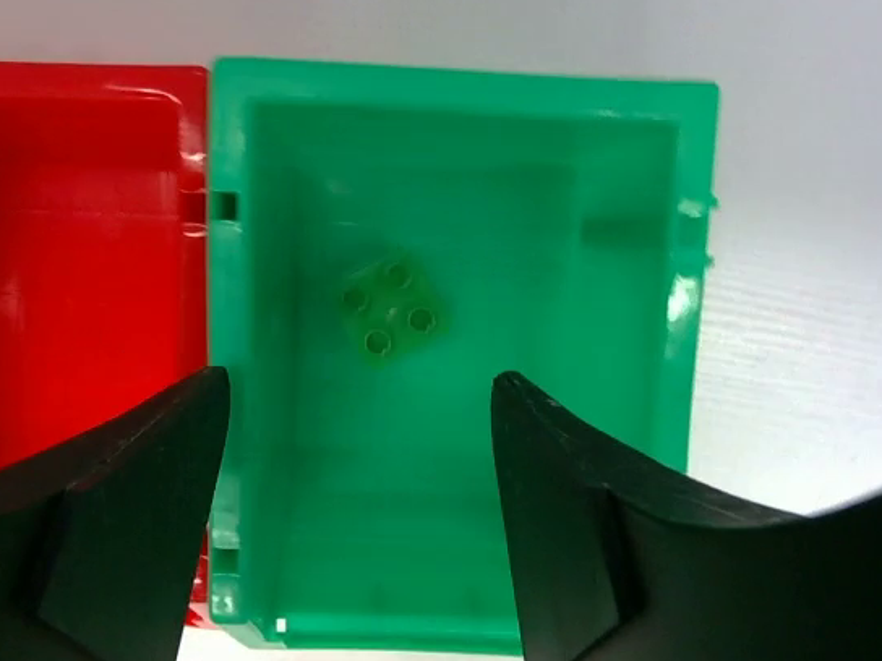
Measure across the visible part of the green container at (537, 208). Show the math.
Real span ≈ 11.7 cm
Opposite edges: (212, 350), (692, 372)
Span in pixels = sqrt((692 - 212)^2 + (372 - 350)^2) = 481 px
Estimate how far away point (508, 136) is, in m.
0.17
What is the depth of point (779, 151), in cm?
22.5
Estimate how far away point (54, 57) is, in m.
0.23
